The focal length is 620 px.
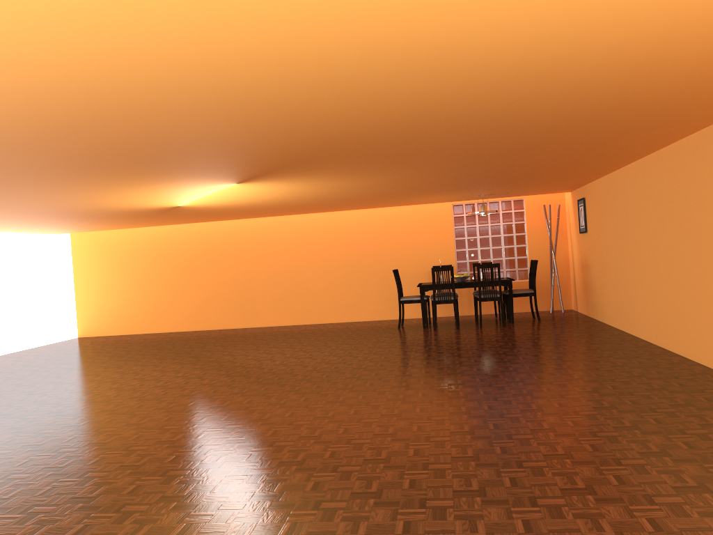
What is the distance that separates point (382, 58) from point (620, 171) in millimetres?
4825

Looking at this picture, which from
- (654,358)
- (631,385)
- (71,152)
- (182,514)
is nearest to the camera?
(182,514)

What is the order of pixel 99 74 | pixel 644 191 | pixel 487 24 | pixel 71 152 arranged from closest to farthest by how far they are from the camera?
pixel 487 24 < pixel 99 74 < pixel 71 152 < pixel 644 191

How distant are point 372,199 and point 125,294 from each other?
4861mm

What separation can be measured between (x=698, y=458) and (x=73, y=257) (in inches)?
390

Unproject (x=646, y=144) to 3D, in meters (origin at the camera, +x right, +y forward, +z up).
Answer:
(2.29, 4.88, 0.97)

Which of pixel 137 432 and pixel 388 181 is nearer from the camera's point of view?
pixel 137 432

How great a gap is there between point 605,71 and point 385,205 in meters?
6.10

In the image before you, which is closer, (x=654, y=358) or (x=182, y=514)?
(x=182, y=514)

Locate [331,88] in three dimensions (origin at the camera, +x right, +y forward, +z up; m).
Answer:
(-0.11, 2.68, 0.77)

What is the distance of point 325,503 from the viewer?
248cm

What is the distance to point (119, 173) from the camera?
177 inches

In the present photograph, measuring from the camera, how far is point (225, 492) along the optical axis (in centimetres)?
268

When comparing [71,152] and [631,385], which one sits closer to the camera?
[71,152]

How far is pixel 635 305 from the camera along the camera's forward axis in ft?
20.3

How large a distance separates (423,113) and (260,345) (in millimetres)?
4971

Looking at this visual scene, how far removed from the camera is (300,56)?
2.23 metres

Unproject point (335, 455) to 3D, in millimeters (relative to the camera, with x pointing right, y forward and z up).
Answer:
(-106, 3091, -939)

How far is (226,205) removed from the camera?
23.7ft

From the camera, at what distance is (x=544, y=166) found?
18.8ft

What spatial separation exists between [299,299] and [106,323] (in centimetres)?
330

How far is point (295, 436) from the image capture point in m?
3.48

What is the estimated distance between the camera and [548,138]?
14.1ft
